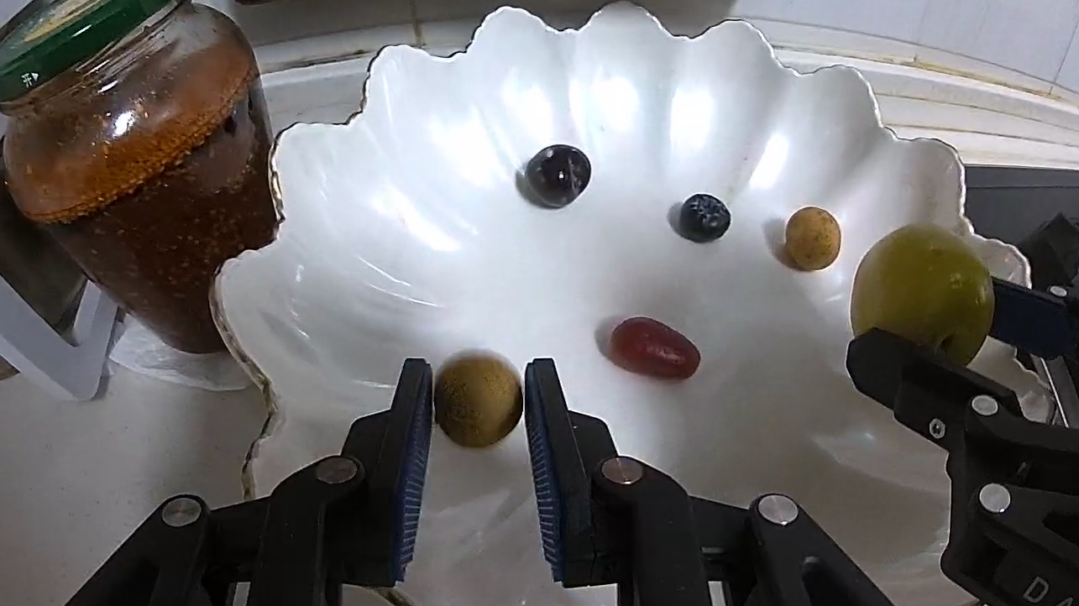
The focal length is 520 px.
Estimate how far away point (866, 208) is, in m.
0.19
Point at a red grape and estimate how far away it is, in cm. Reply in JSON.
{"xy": [654, 347], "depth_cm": 16.6}
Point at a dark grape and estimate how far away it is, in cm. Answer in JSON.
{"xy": [558, 175], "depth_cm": 21.7}
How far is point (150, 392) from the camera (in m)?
0.19
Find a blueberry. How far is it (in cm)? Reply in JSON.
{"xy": [706, 218], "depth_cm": 20.5}
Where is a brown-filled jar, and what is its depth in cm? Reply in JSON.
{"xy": [140, 184], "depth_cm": 12.6}
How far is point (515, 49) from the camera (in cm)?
23.1
